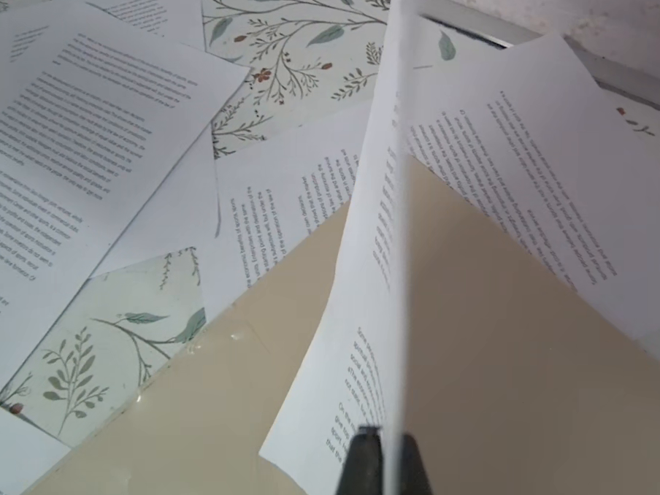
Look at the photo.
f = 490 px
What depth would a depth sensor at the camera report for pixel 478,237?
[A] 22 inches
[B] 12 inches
B
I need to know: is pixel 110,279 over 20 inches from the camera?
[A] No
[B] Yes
A
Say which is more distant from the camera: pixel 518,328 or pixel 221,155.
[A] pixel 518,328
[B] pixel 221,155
B
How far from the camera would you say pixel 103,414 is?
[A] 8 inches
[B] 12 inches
B
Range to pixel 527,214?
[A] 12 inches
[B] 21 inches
A
